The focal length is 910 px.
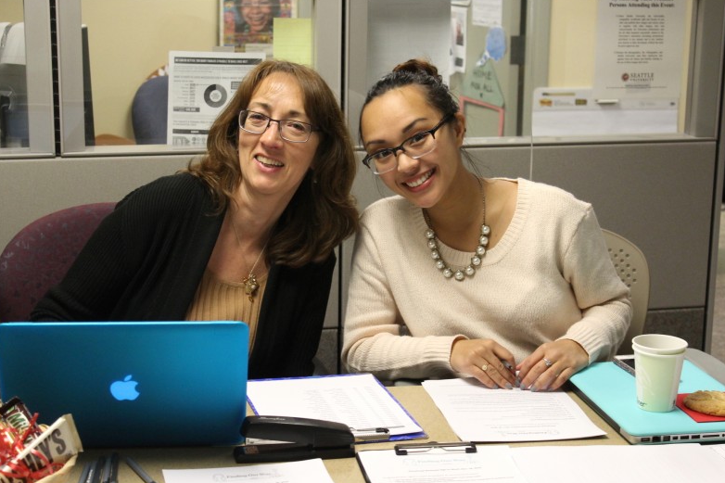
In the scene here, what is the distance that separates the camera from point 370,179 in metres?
2.94

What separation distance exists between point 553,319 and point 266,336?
61cm

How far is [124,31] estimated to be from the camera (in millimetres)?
2799

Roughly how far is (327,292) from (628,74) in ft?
5.19

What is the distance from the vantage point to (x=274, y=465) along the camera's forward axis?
1.41 metres

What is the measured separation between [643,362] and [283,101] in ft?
2.95

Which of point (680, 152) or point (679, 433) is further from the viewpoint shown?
point (680, 152)

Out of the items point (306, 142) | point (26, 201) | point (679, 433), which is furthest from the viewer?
point (26, 201)

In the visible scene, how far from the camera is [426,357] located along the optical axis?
1807 mm

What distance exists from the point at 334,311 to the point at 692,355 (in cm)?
133

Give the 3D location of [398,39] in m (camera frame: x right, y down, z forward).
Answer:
(0.11, -0.65, 2.93)

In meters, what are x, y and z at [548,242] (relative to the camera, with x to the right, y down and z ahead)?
(0.39, 0.00, 1.92)

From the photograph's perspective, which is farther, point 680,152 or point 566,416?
point 680,152

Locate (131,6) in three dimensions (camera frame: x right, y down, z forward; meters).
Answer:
(-0.70, -0.71, 2.77)

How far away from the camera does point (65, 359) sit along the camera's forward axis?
133 cm

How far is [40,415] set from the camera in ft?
4.46

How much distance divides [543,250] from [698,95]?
153cm

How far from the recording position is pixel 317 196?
207 centimetres

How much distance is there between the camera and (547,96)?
3.11 metres

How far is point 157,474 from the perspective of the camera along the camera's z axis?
4.50 feet

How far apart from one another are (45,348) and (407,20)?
6.29 feet

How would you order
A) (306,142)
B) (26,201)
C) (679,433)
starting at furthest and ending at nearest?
(26,201) → (306,142) → (679,433)

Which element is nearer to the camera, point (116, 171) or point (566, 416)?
point (566, 416)
